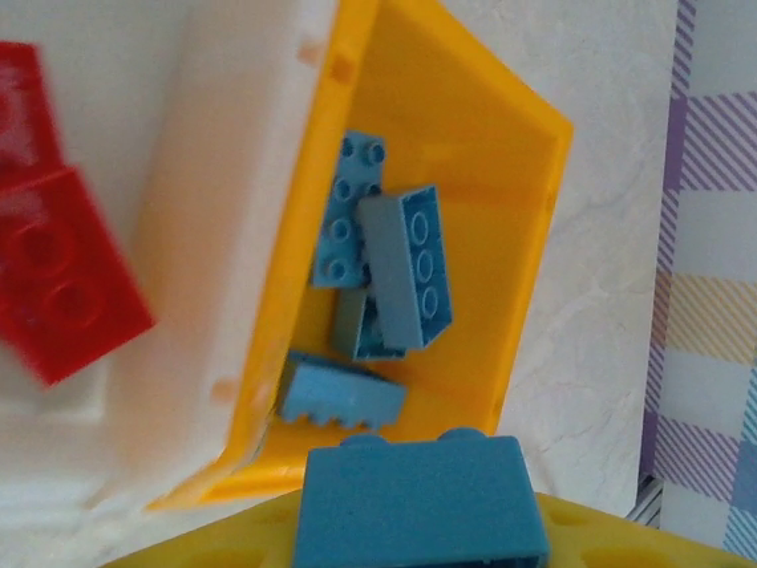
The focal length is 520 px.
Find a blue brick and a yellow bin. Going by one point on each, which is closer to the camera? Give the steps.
Blue brick: at (420, 538), depth ≈ 6.3 cm
Yellow bin: at (408, 78), depth ≈ 18.5 cm
Depths: 6.3 < 18.5
Closer to the camera: blue brick
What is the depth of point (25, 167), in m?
0.130
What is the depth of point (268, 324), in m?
0.137
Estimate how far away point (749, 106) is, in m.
0.462
